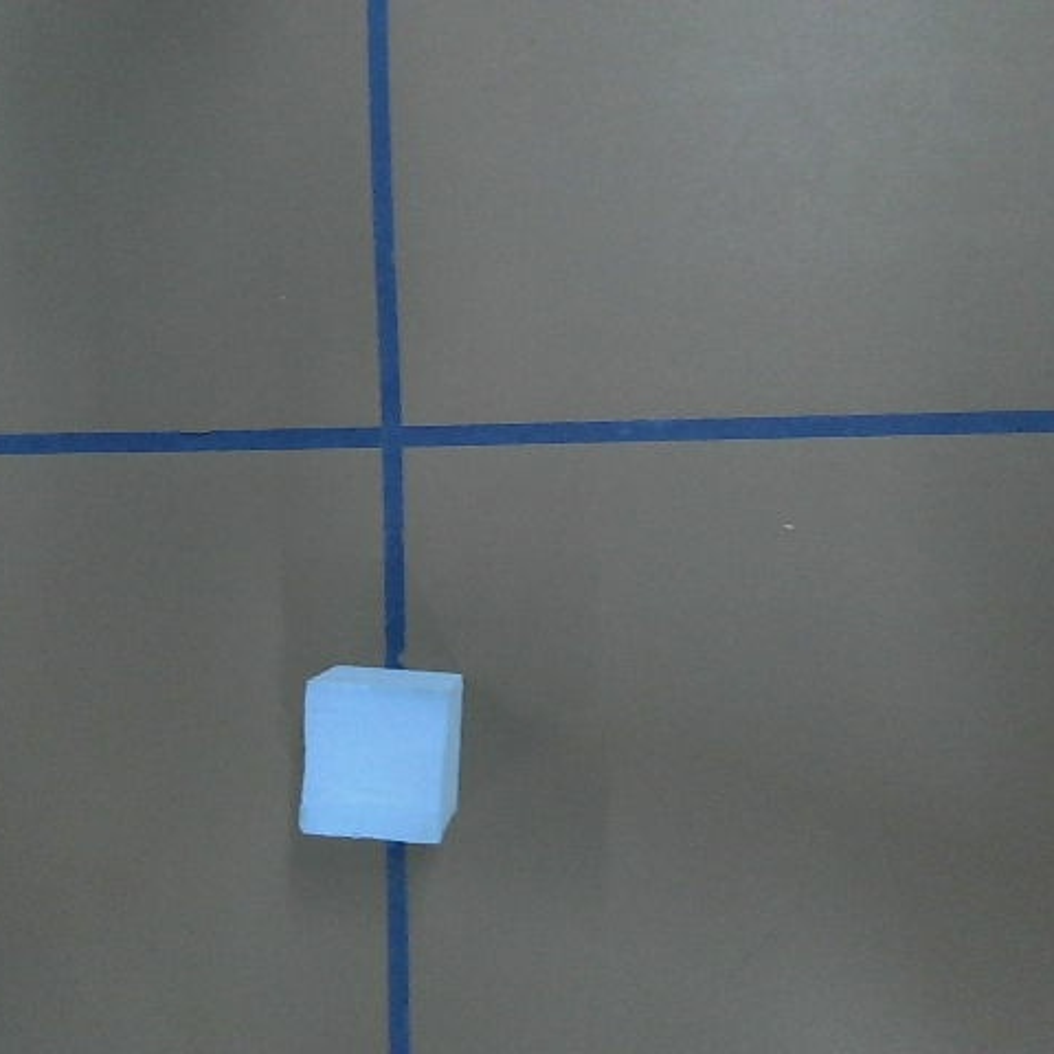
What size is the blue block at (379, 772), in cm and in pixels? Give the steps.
Physical span ≈ 6.6 cm
Opposite edges: (376, 838), (385, 671)
Span in pixels = √((385 − 376)² + (838 − 671)²) = 167 px
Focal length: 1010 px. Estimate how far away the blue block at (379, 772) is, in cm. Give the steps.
Depth = focal length × physical span / span in pixels = 1010 × 6.6 / 167 = 39.9 cm
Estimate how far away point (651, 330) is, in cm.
47.4
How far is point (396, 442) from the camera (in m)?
0.484
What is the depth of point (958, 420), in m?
0.458
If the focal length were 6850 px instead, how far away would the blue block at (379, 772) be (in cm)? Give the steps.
Depth = focal length × physical span / span in pixels = 6850 × 6.6 / 167 = 270.7 cm
